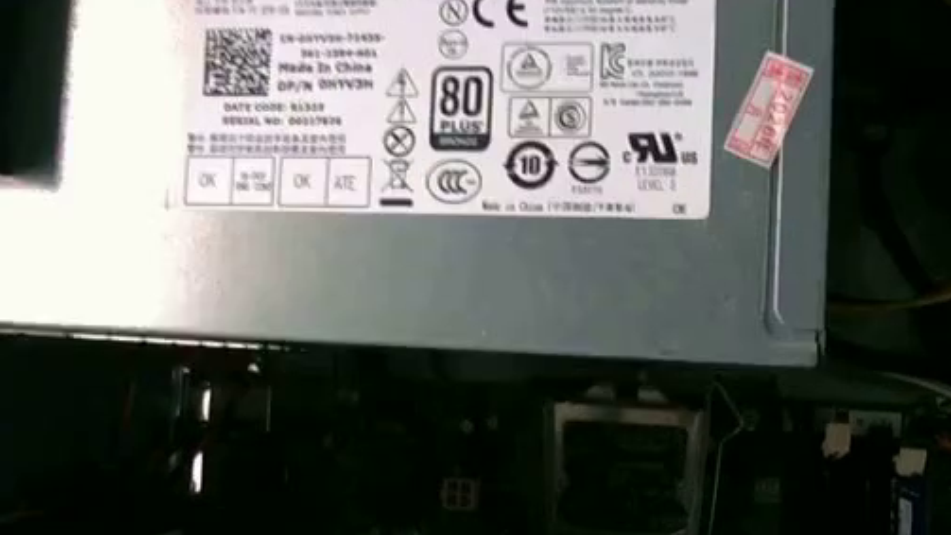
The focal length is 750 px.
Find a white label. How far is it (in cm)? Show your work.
Pixel: (505, 67)
Edge pixels: (194, 60), (712, 70)
Apparent size = √((712 - 194)² + (70 - 60)²) = 518 px
Physical size ≈ 7.6 cm
Distance = focal length · physical size / apparent size = 750 · 7.6 / 518 = 11.0 cm
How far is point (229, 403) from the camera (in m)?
0.226
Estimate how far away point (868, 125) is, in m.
0.247
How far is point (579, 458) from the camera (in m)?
0.242
